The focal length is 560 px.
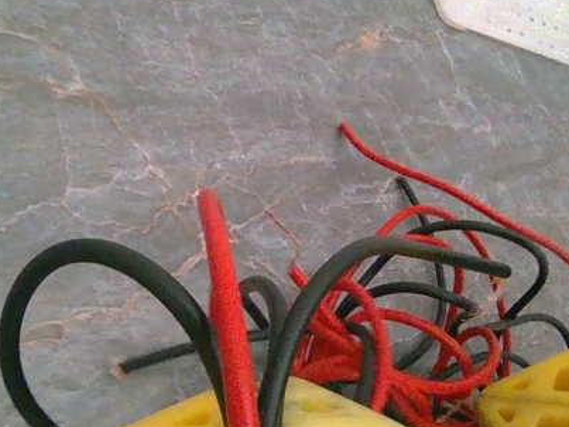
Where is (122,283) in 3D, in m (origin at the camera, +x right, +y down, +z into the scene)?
(-0.048, 0.021, 0.162)

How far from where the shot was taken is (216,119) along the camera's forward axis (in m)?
0.207

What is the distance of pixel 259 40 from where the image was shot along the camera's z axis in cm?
23.7

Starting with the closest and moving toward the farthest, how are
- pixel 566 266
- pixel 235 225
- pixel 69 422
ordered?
pixel 69 422
pixel 235 225
pixel 566 266

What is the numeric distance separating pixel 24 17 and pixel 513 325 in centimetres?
21.7

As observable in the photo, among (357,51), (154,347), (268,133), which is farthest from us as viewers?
(357,51)

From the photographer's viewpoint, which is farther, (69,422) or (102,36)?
(102,36)

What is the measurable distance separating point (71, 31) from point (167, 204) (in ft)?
0.227

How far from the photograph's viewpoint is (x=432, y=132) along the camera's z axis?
10.96 inches

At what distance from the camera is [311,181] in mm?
220

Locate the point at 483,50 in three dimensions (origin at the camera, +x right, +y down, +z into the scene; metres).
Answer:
(0.121, -0.099, 0.341)

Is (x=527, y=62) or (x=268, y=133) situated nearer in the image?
(x=268, y=133)

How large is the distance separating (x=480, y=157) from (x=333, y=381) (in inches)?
7.07

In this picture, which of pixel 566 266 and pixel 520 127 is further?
pixel 520 127

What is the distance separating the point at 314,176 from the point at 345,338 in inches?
3.24

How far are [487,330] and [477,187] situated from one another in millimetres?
103

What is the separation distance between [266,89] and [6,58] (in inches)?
3.88

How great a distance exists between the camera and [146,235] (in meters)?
0.173

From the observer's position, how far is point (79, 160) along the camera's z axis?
17.0cm

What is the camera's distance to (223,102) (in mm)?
212

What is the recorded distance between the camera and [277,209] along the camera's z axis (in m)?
0.205

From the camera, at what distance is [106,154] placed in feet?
0.577

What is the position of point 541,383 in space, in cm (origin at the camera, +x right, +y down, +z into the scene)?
(7.6, 5.0, 16.7)
